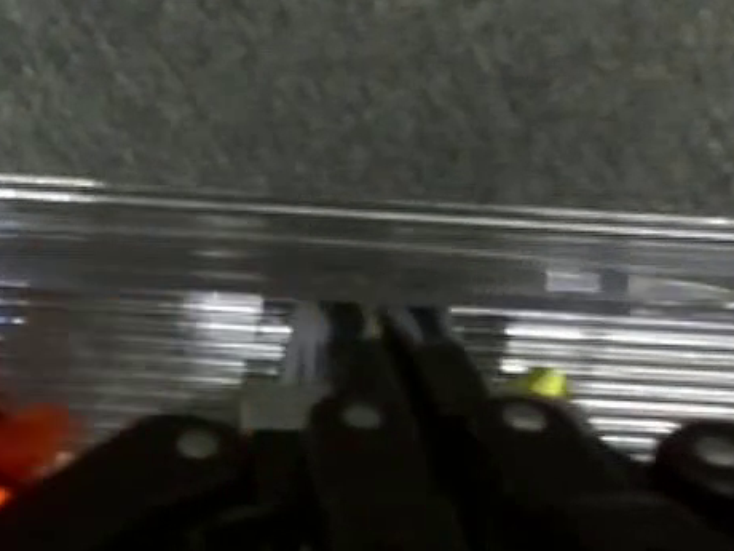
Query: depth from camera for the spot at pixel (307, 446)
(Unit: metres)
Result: 0.123
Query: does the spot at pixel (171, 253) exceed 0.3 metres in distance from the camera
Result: no
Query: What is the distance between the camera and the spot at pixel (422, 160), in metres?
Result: 0.190
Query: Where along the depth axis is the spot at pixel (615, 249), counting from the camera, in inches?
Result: 7.7
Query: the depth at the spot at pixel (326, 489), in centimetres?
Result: 10.9
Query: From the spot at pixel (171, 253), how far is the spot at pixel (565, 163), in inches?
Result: 2.5
